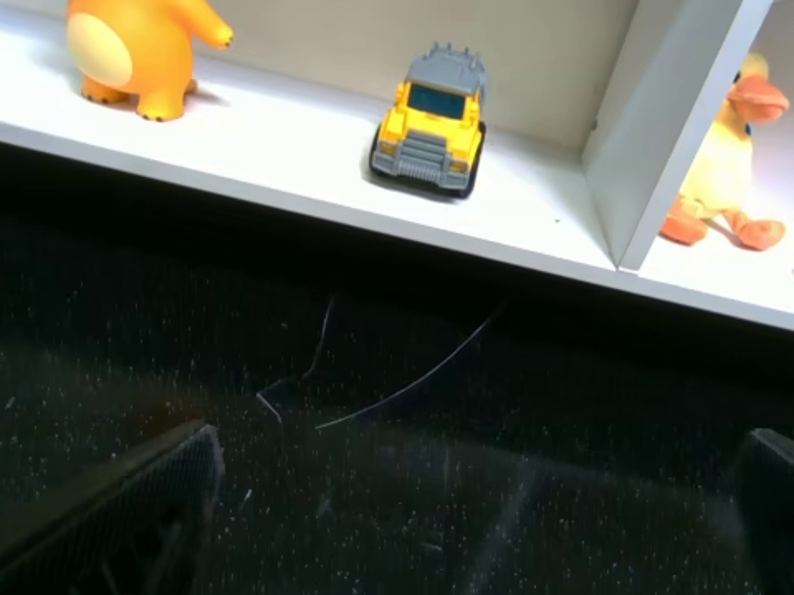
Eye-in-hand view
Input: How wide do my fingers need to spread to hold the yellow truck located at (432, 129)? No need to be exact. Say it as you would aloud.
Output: Five centimetres
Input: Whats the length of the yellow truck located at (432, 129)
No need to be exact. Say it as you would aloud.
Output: Eight centimetres
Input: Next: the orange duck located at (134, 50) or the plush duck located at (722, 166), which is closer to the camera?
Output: The orange duck
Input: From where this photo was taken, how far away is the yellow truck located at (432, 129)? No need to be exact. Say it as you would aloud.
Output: Twenty-nine centimetres
